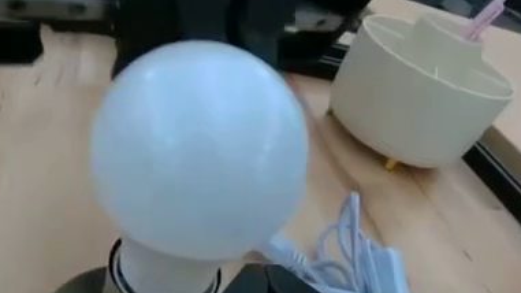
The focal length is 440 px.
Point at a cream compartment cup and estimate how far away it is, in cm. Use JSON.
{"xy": [421, 85], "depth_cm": 36.1}
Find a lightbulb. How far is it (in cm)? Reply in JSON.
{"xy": [197, 147], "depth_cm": 10.3}
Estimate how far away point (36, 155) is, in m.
0.289
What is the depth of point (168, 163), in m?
0.103
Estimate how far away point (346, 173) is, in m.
0.391
